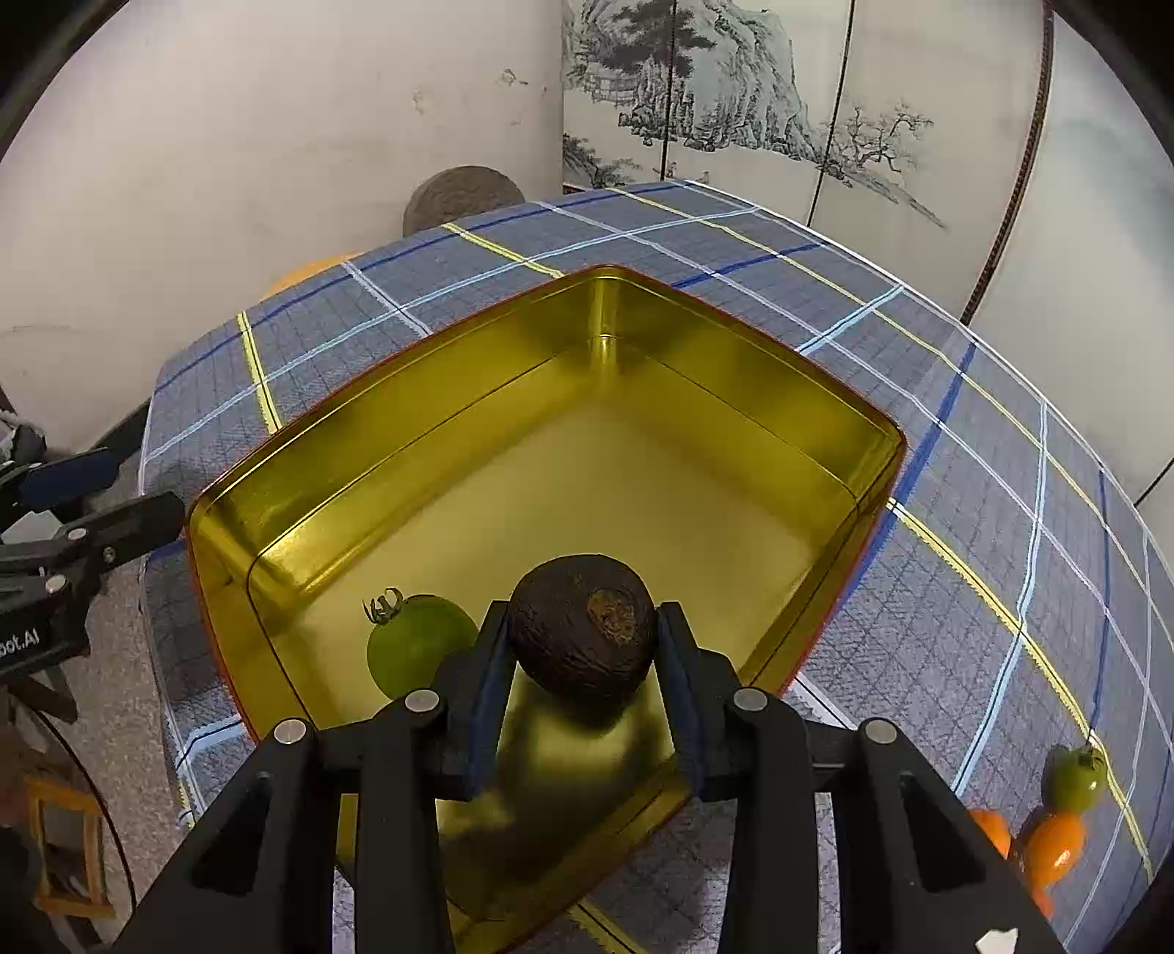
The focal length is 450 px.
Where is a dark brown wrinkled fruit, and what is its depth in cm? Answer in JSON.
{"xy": [580, 617], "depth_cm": 10.3}
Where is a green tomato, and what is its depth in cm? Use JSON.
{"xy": [413, 634], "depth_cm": 11.8}
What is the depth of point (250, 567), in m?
0.16
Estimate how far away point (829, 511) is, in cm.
18.5
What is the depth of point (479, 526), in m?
0.18
